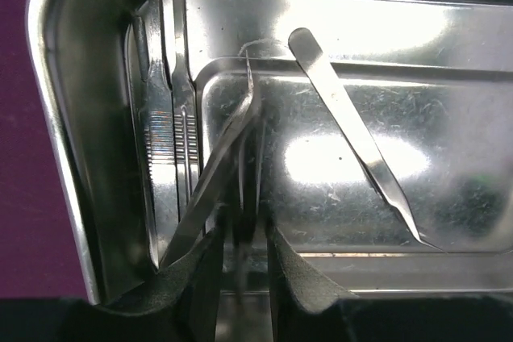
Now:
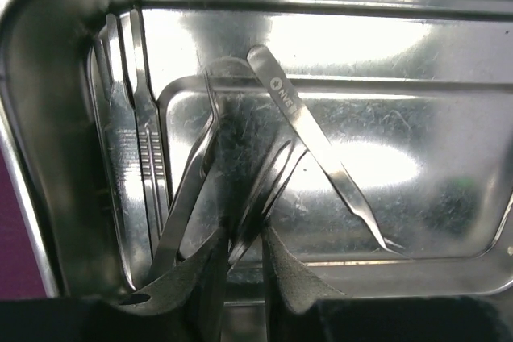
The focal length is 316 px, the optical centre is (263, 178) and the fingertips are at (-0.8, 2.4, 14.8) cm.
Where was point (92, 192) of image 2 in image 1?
[123, 175]
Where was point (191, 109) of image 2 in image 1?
[228, 92]
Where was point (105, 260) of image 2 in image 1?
[133, 246]
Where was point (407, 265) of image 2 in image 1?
[435, 259]
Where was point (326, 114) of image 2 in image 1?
[366, 102]
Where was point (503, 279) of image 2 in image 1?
out of view
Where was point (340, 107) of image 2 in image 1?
[381, 95]
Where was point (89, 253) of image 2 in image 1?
[120, 238]
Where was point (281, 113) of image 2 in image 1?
[320, 99]
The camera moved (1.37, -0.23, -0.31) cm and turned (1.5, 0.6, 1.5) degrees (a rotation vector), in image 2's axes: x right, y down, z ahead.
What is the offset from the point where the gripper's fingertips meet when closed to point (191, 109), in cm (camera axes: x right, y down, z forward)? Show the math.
Match in image 1: (228, 92)
Lens distortion: small
Corrected for the turn = (228, 92) rotated by (-1.5, -0.6, -1.5) degrees = (223, 102)
Parallax in x = 223 - 191 = 32 px
Pixels from centre = 223 - 263 = -40 px
Depth = (focal length * move right - pixels from centre * move ahead) / parallax = (316 * 1.37 - (-40) * (-0.31)) / 32 = (432.92 - 12.4) / 32 = 420.52 / 32 = 13.1 cm
Right of the camera = (x - centre x) * depth / focal length = (191 - 263) * 13.1 / 316 = -3.0 cm
Down from the camera = (y - centre y) * depth / focal length = (109 - 178) * 13.1 / 316 = -2.9 cm
Offset = (right, down, depth) - fingertips = (-3.0, -2.9, 13.1) - (-0.8, 2.4, 14.8) = (-2.2, -5.3, -1.7) cm
Between the fingers? no
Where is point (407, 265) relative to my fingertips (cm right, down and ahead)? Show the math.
Match in image 1: (435, 259)
Lens distortion: small
Corrected for the turn = (435, 259) rotated by (-1.5, -0.6, -1.5) degrees = (434, 263)
Parallax in x = 434 - 407 = 27 px
Pixels from centre = 434 - 263 = 171 px
Depth = (focal length * move right - pixels from centre * move ahead) / parallax = (316 * 1.37 - 171 * (-0.31)) / 27 = (432.92 - (-53.01)) / 27 = 485.93 / 27 = 18.0 cm
Right of the camera = (x - centre x) * depth / focal length = (407 - 263) * 18.0 / 316 = 8.2 cm
Down from the camera = (y - centre y) * depth / focal length = (265 - 178) * 18.0 / 316 = 5.0 cm
Offset = (right, down, depth) - fingertips = (8.2, 5.0, 18.0) - (-0.8, 2.4, 14.8) = (9.0, 2.6, 3.2) cm
Between the fingers? no
